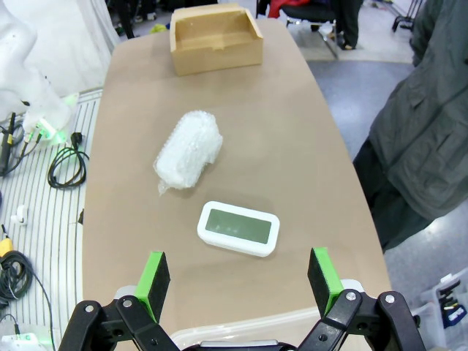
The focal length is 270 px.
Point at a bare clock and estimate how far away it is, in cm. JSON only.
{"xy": [239, 228], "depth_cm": 44.4}
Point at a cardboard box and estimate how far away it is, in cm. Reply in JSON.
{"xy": [215, 36], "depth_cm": 76.9}
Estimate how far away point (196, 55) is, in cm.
63.3
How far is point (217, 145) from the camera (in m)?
0.526
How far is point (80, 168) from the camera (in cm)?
71.3
